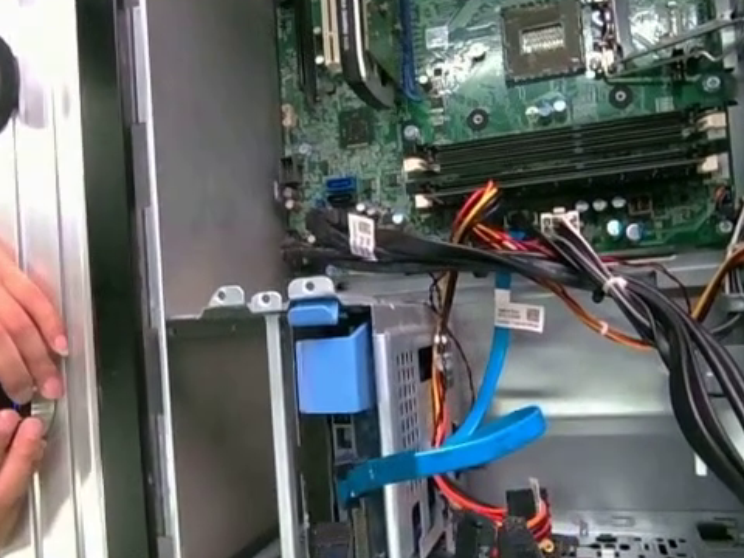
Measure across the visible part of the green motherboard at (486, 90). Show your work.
Actual size ≈ 24.6 cm
Edge pixels: (282, 90), (730, 90)
Size in the image = 730 - 282 = 448 px
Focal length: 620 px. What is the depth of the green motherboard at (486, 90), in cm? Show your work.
Depth = focal length * actual size / size in the image = 620 * 24.6 / 448 = 34.0 cm
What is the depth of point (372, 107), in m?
0.359
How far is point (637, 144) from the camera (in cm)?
31.0
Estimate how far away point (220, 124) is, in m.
0.308
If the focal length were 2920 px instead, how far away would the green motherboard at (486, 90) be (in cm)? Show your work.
Depth = focal length * actual size / size in the image = 2920 * 24.6 / 448 = 160.3 cm
